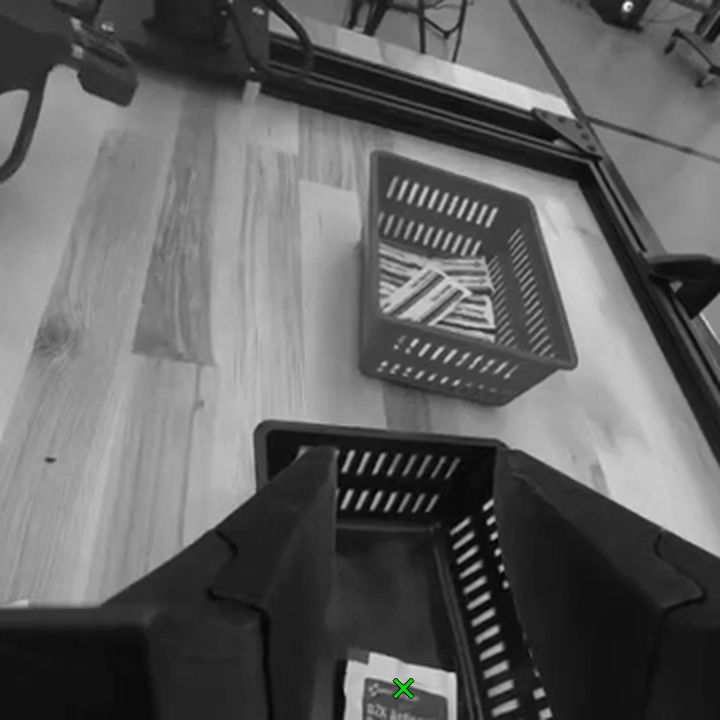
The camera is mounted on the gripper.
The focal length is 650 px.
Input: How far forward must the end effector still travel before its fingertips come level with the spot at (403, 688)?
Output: 0.090 metres
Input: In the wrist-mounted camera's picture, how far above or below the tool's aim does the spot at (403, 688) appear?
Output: Down 0.147 metres
